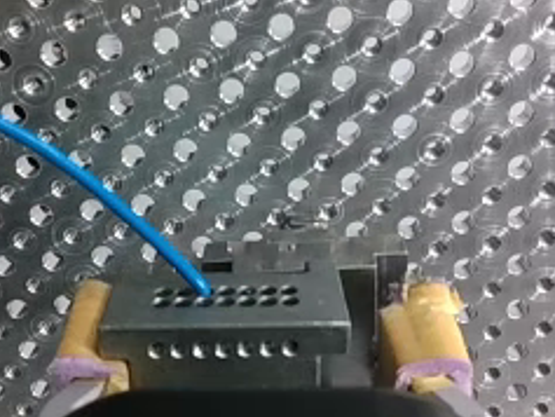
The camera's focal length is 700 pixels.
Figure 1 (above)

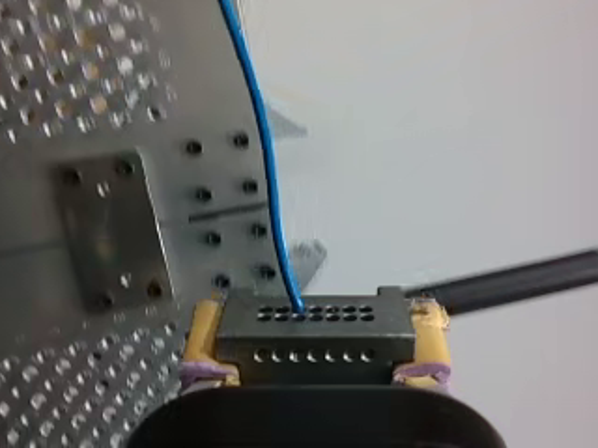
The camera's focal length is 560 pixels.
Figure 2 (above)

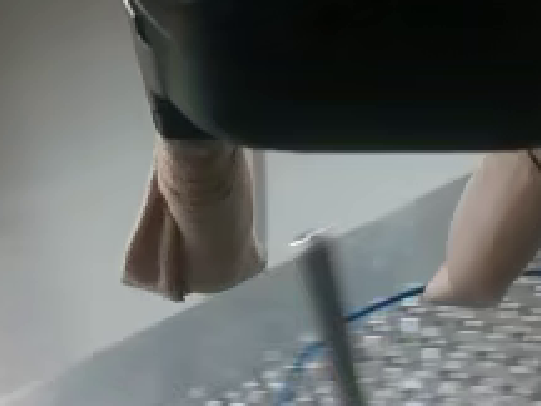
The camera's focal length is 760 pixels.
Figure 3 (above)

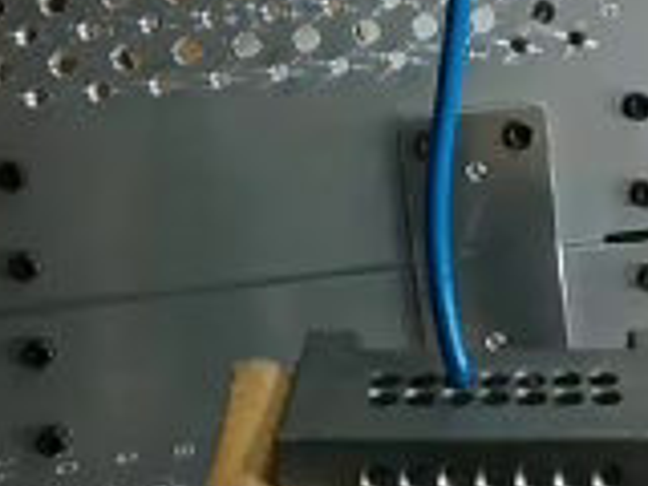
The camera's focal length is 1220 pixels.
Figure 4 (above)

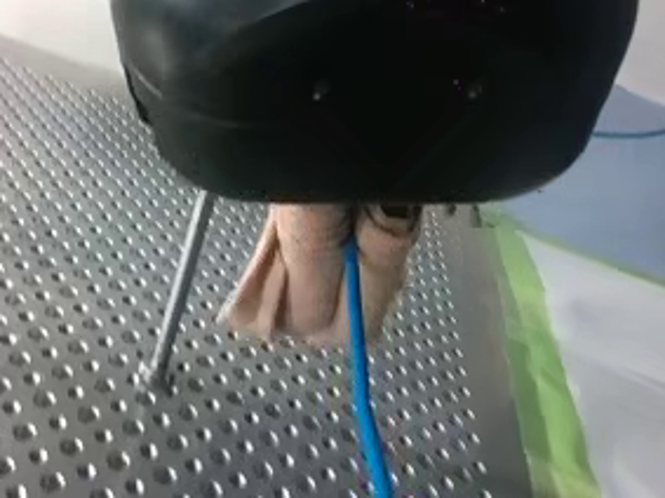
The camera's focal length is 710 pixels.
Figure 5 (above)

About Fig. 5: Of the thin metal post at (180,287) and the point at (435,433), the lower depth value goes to the thin metal post at (180,287).
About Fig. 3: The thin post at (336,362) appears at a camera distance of 0.26 meters.
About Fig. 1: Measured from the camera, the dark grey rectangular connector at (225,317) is 0.13 meters away.
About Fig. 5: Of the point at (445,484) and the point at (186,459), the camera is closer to the point at (186,459).
